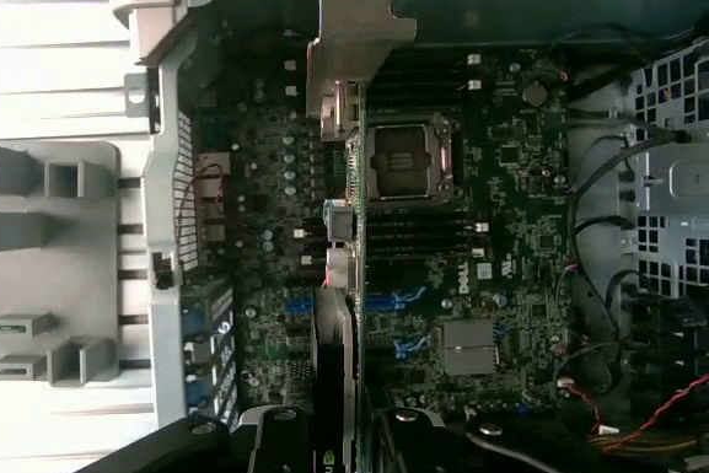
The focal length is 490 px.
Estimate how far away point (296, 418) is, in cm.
10.6
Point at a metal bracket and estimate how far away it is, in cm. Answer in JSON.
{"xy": [360, 30], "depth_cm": 11.9}
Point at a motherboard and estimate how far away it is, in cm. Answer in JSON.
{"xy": [458, 164], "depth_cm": 40.2}
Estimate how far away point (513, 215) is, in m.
0.403
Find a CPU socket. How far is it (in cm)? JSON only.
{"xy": [407, 152], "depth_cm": 39.9}
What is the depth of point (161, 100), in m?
0.265
